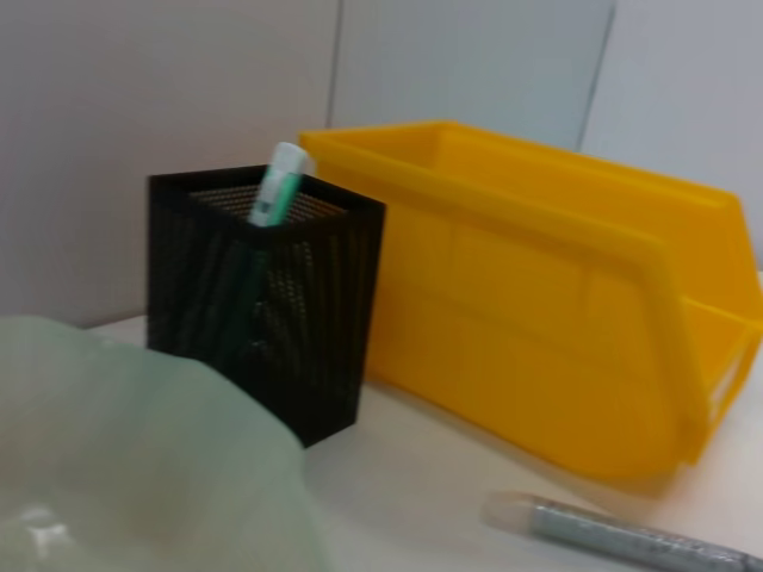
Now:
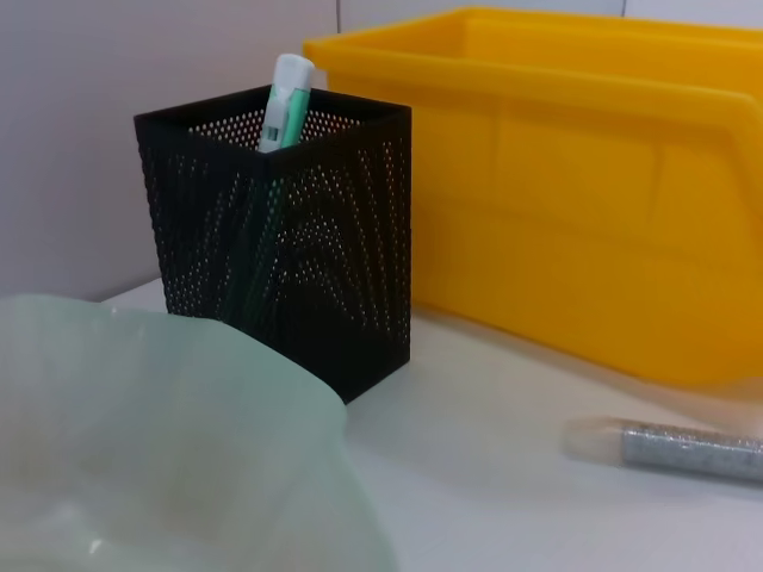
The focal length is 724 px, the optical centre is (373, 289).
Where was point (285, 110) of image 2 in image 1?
[278, 189]
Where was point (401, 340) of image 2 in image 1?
[350, 403]
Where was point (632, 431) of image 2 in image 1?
[541, 506]
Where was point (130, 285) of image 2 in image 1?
[107, 323]
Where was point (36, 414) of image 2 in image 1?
[17, 425]
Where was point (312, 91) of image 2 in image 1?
[303, 176]
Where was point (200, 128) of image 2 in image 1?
[202, 193]
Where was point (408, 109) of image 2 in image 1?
[383, 205]
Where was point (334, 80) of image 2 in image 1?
[323, 169]
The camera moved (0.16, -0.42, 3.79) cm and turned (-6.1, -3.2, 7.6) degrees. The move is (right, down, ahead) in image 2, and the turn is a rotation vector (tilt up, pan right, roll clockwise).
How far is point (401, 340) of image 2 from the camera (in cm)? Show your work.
Same point in image 1: (350, 403)
Lens distortion: small
Without the rotation = (350, 403) rotated by (6.1, 3.2, -7.6) degrees = (400, 325)
Parallax in y = 325 - 340 = -15 px
Pixels from centre = 325 - 289 = 36 px
Depth = (focal length * move down - pixels from centre * move ahead) / parallax = (724 * (-0.42) - 36 * 3.79) / (-15) = (-304.08 - 136.44) / (-15) = -440.52 / (-15) = 29.4 cm
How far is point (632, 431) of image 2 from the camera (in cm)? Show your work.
Same point in image 1: (541, 506)
Lens distortion: small
Without the rotation = (541, 506) rotated by (6.1, 3.2, -7.6) degrees = (602, 401)
Parallax in x = 602 - 632 = -30 px
Pixels from centre = 602 - 373 = 229 px
Depth = (focal length * move right - pixels from centre * move ahead) / parallax = (724 * 0.16 - 229 * 3.79) / (-30) = (115.84 - 867.91) / (-30) = -752.07 / (-30) = 25.1 cm
